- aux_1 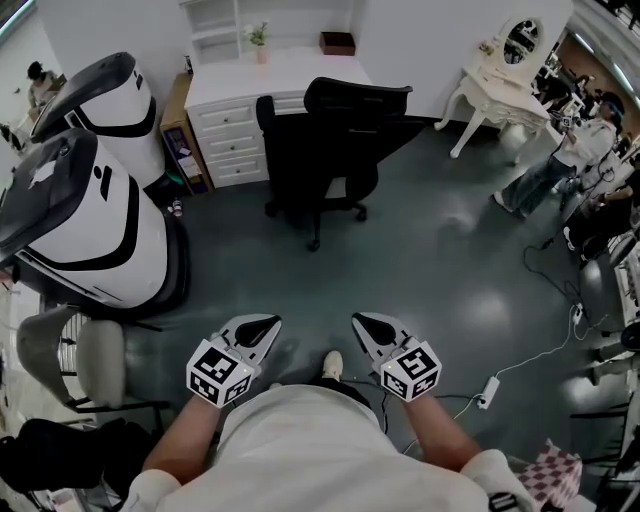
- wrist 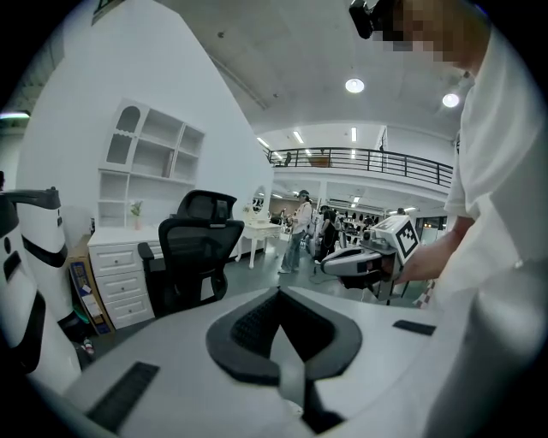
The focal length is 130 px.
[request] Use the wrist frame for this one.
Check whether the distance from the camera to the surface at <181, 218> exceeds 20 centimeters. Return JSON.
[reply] {"result": true}
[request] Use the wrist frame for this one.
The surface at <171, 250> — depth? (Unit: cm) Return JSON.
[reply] {"result_cm": 51.5}
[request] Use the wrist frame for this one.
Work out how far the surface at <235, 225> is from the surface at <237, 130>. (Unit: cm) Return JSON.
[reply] {"result_cm": 189.6}
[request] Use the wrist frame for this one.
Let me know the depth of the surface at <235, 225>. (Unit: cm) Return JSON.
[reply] {"result_cm": 77.3}
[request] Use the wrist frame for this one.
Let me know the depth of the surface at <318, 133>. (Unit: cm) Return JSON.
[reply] {"result_cm": 607.7}
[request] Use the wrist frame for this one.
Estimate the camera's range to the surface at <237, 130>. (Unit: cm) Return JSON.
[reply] {"result_cm": 183.5}
